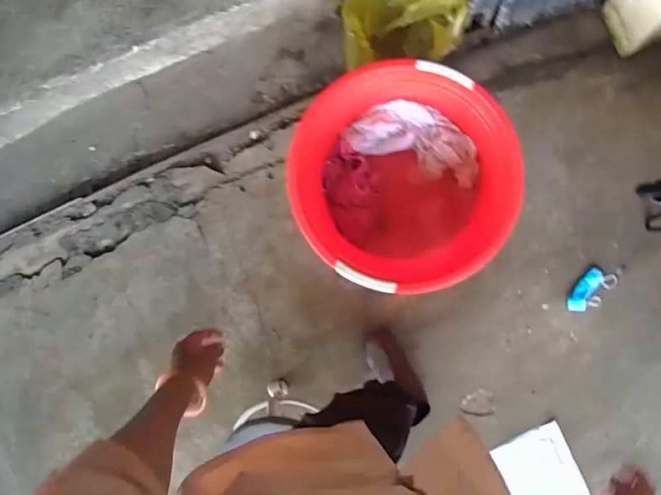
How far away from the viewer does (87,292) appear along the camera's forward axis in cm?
135.6

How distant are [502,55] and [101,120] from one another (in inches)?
44.61

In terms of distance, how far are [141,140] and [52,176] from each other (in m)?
0.30

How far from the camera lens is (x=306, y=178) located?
3.690 feet

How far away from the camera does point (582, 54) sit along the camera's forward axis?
4.072ft

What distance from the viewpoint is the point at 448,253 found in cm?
110.5

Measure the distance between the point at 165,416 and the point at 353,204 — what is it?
803 mm

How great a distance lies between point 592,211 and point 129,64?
1311 millimetres

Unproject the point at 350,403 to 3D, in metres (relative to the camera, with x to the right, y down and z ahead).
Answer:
(0.032, 0.290, 0.919)

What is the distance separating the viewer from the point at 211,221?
4.281ft

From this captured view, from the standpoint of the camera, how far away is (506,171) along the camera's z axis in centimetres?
107.3

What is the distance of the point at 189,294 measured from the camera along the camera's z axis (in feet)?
4.32

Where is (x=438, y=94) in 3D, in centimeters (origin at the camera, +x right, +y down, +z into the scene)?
(25.6, -36.0, 116.5)

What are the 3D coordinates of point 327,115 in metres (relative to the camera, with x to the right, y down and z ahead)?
(-0.009, -0.302, 1.156)

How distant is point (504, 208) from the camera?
1071mm

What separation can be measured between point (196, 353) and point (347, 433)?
0.21 m

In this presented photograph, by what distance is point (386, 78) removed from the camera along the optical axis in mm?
1168
